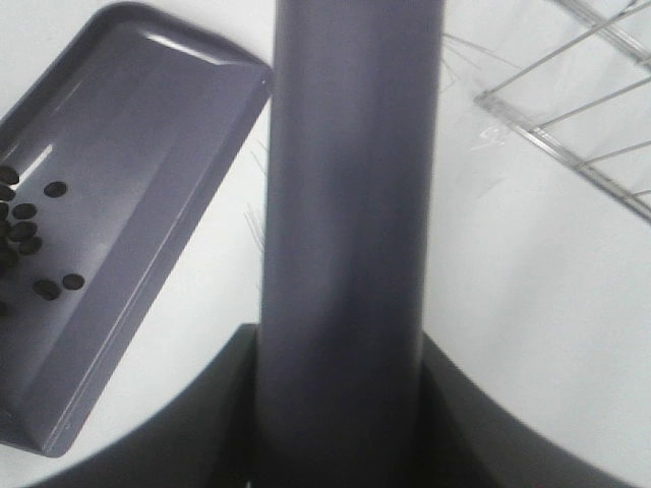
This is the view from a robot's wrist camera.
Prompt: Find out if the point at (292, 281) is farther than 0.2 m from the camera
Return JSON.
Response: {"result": false}

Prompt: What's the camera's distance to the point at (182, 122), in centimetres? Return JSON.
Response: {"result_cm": 27.2}

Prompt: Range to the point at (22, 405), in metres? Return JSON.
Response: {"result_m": 0.256}

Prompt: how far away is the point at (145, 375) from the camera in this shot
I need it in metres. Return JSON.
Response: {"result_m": 0.266}

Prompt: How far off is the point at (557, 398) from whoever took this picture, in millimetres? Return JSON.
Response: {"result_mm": 305}

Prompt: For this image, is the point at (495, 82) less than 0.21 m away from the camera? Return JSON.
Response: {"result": false}

